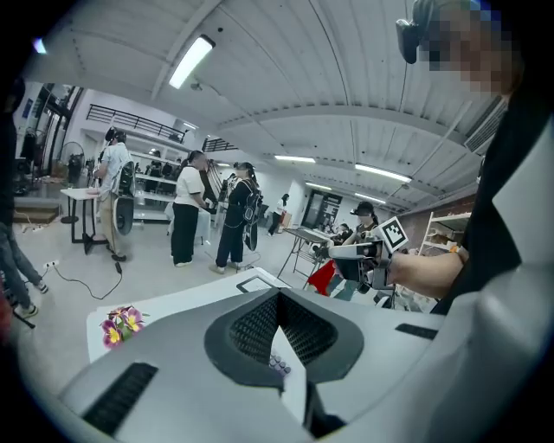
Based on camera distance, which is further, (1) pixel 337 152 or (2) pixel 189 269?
(1) pixel 337 152

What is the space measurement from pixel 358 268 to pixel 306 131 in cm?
324.8

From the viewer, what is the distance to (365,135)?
6.405 feet

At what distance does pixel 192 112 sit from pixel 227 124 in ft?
3.421

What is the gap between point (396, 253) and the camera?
0.221 meters

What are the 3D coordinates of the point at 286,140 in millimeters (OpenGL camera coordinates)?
(290, 2341, -3338)

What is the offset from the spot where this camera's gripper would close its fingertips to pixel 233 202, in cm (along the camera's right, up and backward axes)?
(-60.5, 34.0, -161.9)

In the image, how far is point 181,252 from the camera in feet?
5.057

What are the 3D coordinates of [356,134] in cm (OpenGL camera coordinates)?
(158.0, 176.2, -206.5)

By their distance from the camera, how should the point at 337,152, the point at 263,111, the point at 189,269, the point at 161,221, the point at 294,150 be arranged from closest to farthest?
1. the point at 189,269
2. the point at 263,111
3. the point at 161,221
4. the point at 337,152
5. the point at 294,150

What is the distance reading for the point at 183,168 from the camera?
53.74 inches

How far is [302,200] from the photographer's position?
17.228 feet

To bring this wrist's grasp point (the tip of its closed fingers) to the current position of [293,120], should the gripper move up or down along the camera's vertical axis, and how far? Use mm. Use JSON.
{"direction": "up", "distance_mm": 2217}

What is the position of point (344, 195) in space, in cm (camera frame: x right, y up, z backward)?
(265.7, 104.9, -468.9)

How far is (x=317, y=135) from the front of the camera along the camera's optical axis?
2.630 m

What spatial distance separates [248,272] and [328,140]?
3317mm

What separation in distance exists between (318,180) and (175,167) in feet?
15.991

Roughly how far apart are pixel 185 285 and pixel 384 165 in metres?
4.663

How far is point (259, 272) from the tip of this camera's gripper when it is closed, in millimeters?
659

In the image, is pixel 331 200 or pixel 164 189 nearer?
pixel 164 189

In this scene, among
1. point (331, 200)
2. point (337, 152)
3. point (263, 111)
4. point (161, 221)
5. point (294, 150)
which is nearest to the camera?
point (263, 111)

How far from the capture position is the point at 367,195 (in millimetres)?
4306

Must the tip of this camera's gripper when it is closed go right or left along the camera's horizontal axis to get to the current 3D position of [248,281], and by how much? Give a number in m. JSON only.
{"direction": "left", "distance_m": 0.146}

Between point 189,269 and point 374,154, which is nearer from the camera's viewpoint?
point 189,269

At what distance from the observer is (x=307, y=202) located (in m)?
5.192

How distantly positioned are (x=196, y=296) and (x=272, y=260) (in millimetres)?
2518

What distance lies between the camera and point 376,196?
4208mm
